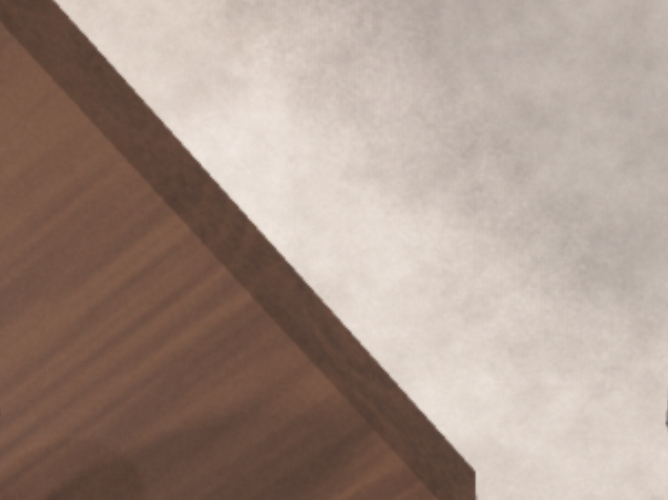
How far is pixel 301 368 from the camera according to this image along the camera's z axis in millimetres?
270

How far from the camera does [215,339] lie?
269 mm

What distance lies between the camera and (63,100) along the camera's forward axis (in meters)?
0.247

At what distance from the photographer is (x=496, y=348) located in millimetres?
1109

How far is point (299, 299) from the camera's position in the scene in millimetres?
280

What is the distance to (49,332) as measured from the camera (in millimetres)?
273

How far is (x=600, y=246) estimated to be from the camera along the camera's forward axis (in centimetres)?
104.7

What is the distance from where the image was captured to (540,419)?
113.9 centimetres
